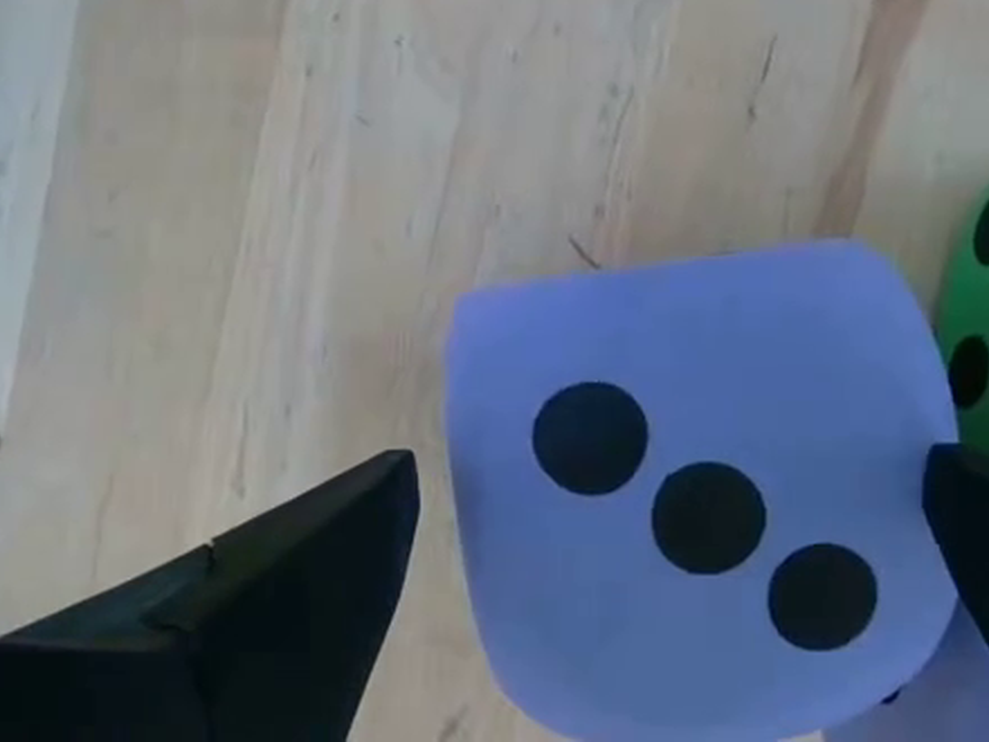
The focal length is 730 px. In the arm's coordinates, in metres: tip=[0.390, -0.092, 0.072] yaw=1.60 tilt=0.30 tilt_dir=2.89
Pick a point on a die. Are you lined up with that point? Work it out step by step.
Die: pixel (700, 405)
Spot straight below the gripper: (671, 472)
Gap right in the picture ≈ 0.004 m
Gap up in the picture ≈ 0.011 m
Picture right, in the arm's axes = (cos(yaw), sin(yaw)) = (cos(1.60), sin(1.60)) = (-0.029, 1.000)
Picture up, in the arm's axes = (-sin(yaw), cos(yaw)) = (-1.000, -0.029)
Move = gap right × picture right + gap up × picture up = 0.004 × (-0.029, 1.000) + 0.011 × (-1.000, -0.029) = (-0.011, 0.004) m
Target = tip + move = (0.390, -0.092) + (-0.011, 0.004) = (0.379, -0.088) m
Length of the move = √((-0.011)² + 0.004²) = 0.012 m
Lined up (within 0.02 m)? 0.012 < 0.02, so yes
